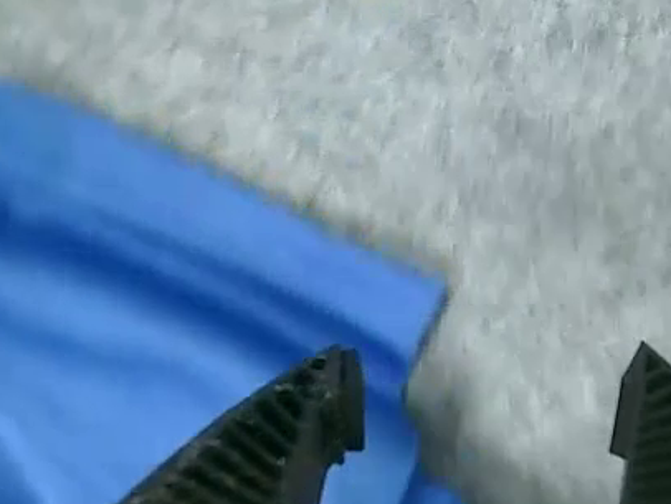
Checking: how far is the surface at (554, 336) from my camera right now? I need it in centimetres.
Depth: 16.4 centimetres.

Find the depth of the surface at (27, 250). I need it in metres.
0.174 metres or so.

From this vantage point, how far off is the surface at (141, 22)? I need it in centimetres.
About 15.7 centimetres from the camera.

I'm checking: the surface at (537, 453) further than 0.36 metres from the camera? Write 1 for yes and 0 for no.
0

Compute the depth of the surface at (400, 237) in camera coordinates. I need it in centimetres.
16.3 centimetres.

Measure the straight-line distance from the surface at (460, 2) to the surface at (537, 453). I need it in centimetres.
Roughly 10.3 centimetres in a straight line.

